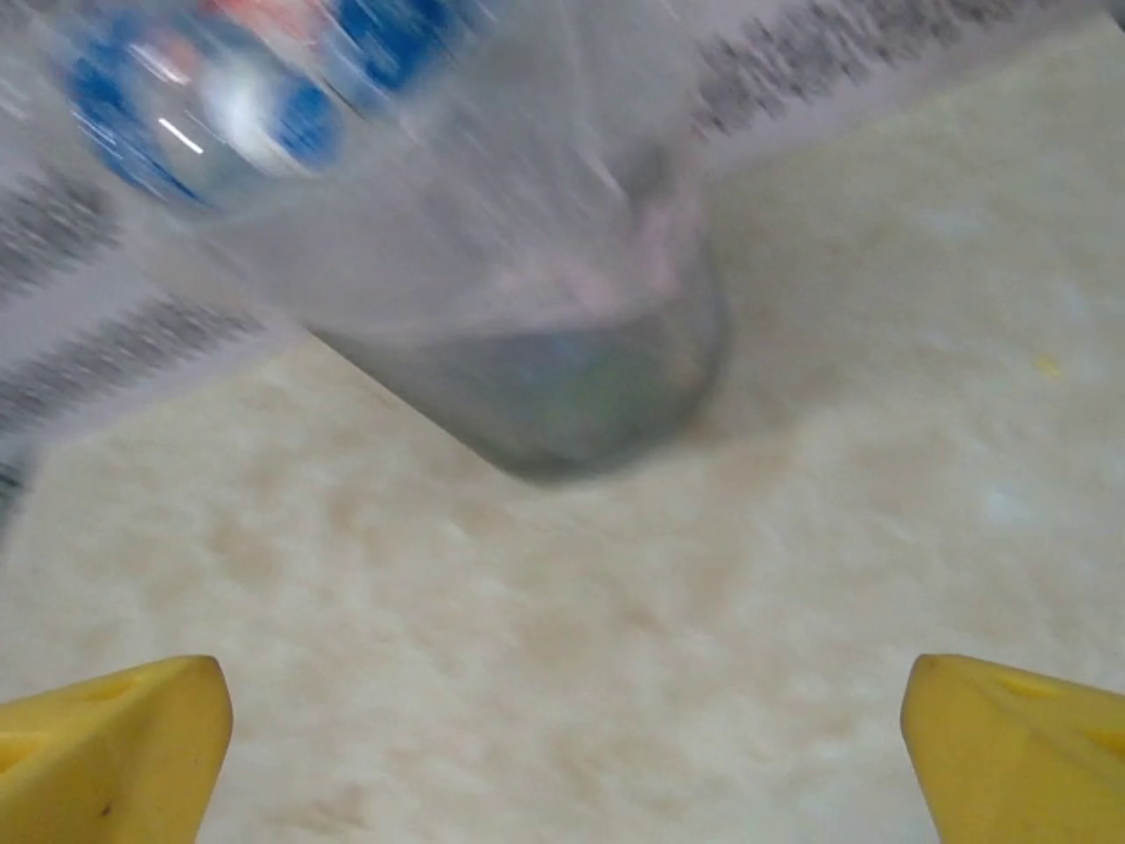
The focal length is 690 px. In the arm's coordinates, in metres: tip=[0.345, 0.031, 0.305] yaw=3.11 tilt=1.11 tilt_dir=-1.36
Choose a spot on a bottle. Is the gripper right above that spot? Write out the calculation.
Bottle: at (185, 104)
Where the gripper would land: (843, 840)
Gap right in the picture ≈ -0.120 m
Gap up in the picture ≈ 0.187 m
Picture right, in the arm's axes = (cos(yaw), sin(yaw)) = (cos(3.11), sin(3.11)) = (-1.000, 0.032)
Picture up, in the arm's axes = (-sin(yaw), cos(yaw)) = (-0.032, -1.000)
Move = gap right × picture right + gap up × picture up = -0.120 × (-1.000, 0.032) + 0.187 × (-0.032, -1.000) = (0.114, -0.191) m
New position = tip + move = (0.345, 0.031) + (0.114, -0.191) = (0.459, -0.160) m
Distance to move = √(0.114² + (-0.191)²) = 0.222 m
Lined up (within 0.02 m)? 0.222 ≥ 0.02, so no
